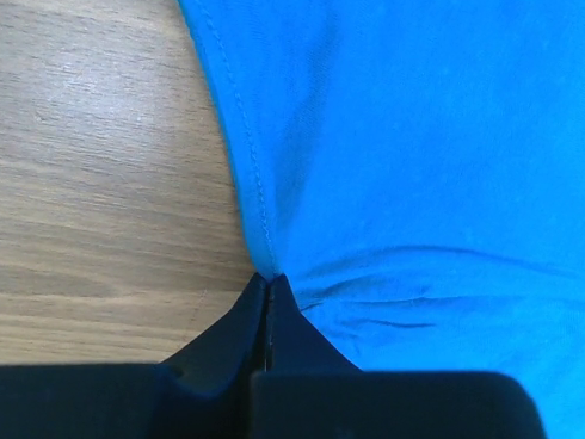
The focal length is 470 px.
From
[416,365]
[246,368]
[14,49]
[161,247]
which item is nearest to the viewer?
[246,368]

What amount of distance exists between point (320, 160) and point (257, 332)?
5.5cm

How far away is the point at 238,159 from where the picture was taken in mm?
127

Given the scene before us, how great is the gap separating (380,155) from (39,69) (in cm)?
9.0

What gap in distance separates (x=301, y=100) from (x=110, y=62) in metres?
0.05

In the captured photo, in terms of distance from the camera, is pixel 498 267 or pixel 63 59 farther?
pixel 498 267

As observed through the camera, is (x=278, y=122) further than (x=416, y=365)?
No

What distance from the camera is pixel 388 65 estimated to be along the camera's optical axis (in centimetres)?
12.1

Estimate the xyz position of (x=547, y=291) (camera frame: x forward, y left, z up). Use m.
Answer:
(0.165, -0.090, -0.026)

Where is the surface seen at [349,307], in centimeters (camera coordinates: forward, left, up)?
(15.8, -1.9, -3.0)

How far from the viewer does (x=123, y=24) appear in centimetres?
10.9

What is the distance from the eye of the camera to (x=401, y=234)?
0.14 metres

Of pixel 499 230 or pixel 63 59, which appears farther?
pixel 499 230

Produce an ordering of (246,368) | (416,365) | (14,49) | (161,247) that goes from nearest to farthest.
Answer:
(246,368), (14,49), (161,247), (416,365)

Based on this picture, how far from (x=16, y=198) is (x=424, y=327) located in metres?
0.14

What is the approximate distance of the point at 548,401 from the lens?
0.659 ft

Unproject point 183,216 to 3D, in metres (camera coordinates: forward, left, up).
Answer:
(0.137, 0.032, 0.001)

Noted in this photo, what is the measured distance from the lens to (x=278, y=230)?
0.14 m

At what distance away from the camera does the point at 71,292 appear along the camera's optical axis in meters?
0.15

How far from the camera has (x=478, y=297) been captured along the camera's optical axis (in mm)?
162

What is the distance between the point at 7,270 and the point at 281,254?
0.274 ft

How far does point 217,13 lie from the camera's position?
0.359 ft

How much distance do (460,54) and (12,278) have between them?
0.476 ft
